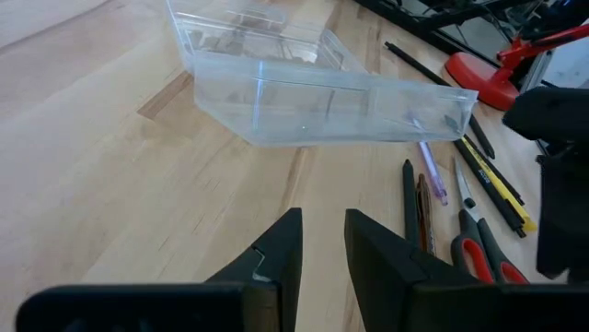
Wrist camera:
nearer the camera, the surface at x=106, y=239 or the lilac pen at x=432, y=175:
the surface at x=106, y=239
closer one (the surface at x=131, y=138, the surface at x=202, y=277):
the surface at x=202, y=277
depth reading for the surface at x=298, y=166:
0.216 meters
more distant: the surface at x=11, y=199 or the surface at x=329, y=248:
the surface at x=329, y=248
